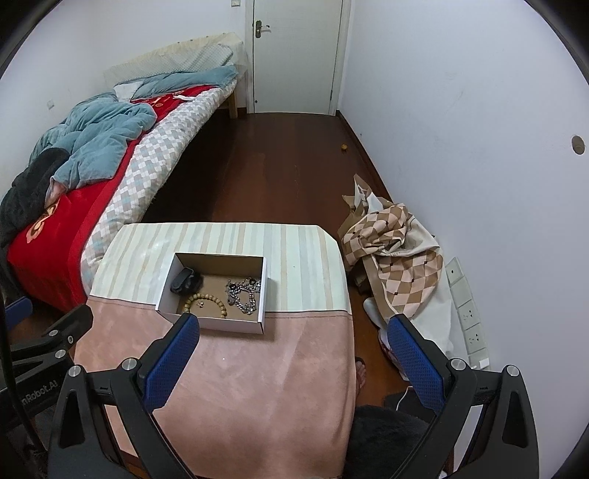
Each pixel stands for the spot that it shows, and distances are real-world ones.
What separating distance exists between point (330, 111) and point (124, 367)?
2.56 meters

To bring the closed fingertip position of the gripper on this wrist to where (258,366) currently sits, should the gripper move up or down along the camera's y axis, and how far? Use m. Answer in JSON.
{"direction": "down", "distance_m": 0.160}

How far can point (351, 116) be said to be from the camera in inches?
67.29

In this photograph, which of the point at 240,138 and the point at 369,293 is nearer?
the point at 369,293

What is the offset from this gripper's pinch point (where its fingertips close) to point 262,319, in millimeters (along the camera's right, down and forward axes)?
(-49, 72, 214)

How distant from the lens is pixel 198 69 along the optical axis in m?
1.42

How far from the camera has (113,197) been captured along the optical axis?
0.53m

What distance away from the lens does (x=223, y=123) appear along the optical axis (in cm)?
187.1

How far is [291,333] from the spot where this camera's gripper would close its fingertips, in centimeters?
27.7

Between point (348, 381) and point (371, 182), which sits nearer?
point (348, 381)

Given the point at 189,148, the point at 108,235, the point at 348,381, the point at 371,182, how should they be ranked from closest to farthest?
the point at 348,381 → the point at 108,235 → the point at 371,182 → the point at 189,148

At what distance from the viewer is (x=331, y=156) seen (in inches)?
61.67

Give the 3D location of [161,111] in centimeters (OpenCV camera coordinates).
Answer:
(-74.8, -78.7, 94.6)

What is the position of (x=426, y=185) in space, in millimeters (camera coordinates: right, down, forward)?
(586, -283, 846)

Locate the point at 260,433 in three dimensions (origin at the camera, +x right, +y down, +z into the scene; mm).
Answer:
(-53, 294, 274)

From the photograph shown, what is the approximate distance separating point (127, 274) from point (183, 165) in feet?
4.13

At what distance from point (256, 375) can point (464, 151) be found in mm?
894

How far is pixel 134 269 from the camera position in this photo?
431 mm

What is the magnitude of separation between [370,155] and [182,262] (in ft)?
4.77

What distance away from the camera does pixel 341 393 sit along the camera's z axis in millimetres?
324

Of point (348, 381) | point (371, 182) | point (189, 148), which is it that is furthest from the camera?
point (189, 148)

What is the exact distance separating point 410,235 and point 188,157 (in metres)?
1.56

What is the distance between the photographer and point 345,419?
0.997 feet

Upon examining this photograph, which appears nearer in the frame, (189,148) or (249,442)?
(249,442)

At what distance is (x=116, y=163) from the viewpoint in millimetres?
579

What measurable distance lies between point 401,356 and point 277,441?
1.052ft

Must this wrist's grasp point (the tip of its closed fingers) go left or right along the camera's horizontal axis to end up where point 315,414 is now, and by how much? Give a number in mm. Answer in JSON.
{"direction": "right", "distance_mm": 35}
